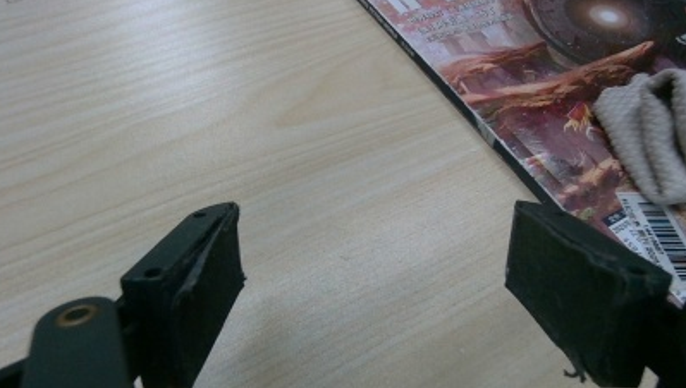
Query: Let me know the depth of point 571,64. Use cm.
Result: It's roughly 18.8 cm from the lens.
Query: Let me know the depth of point 459,124. Use cm.
Result: It's roughly 17.1 cm from the lens.
Query: Let me know the depth of point 19,146. Use cm.
Result: It's roughly 15.2 cm from the lens.
Query: Let me know the depth of point 313,212. Use cm.
Result: It's roughly 14.3 cm from the lens.
